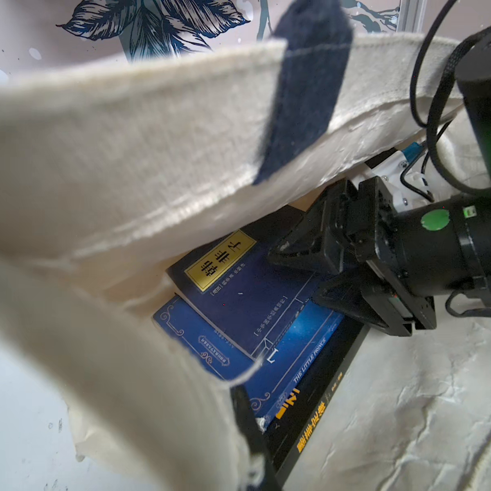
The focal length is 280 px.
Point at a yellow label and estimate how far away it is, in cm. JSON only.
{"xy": [221, 258], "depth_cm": 29.3}
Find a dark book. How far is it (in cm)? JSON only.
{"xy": [292, 426], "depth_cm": 18.4}
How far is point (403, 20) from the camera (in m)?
0.67
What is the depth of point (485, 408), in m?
0.20
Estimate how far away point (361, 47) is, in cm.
10.3
